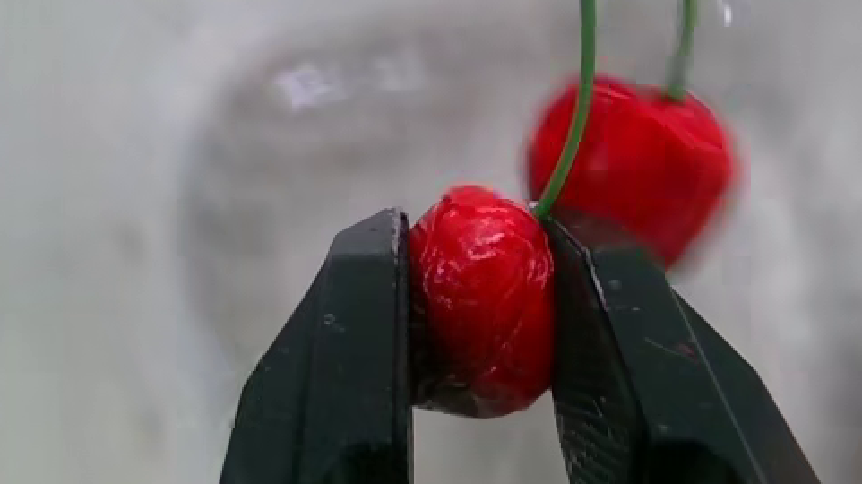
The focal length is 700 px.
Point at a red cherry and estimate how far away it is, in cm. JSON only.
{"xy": [481, 250], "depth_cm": 8.0}
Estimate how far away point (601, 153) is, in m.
0.095
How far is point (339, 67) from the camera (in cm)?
15.3
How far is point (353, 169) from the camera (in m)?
0.150
